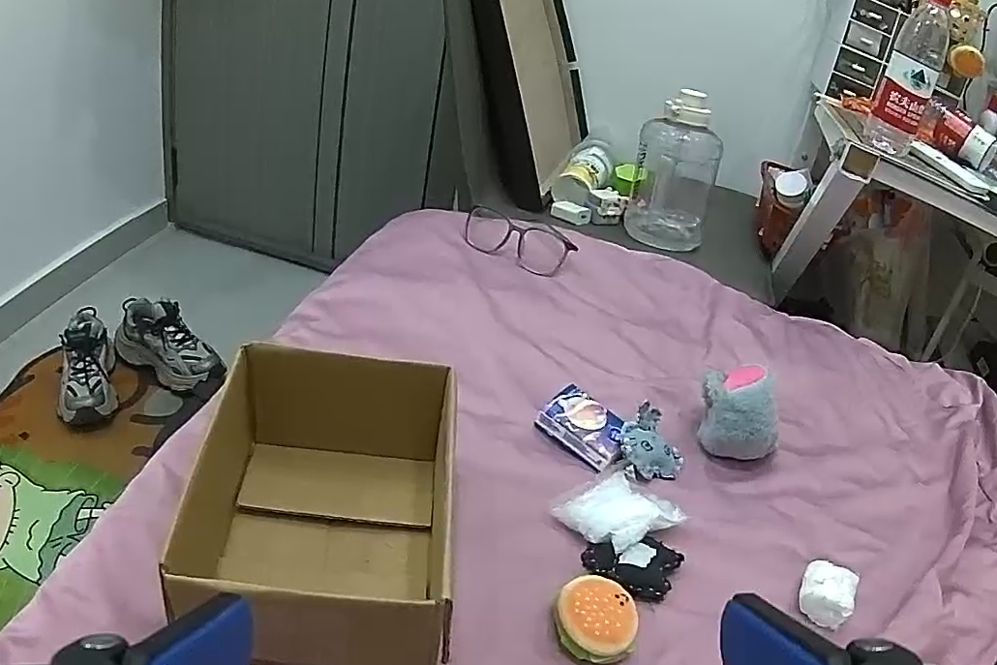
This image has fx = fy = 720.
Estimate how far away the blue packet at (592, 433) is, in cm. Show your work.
Physical size ≈ 7.2 cm
Opposite edges: (549, 401), (619, 452)
Size in pixels = √((619 - 549)² + (452 - 401)²) = 87 px
Depth = focal length · physical size / size in pixels = 720 · 7.2 / 87 = 59.6 cm
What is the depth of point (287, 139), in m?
1.48
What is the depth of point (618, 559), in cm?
49.3
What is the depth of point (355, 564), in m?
0.48
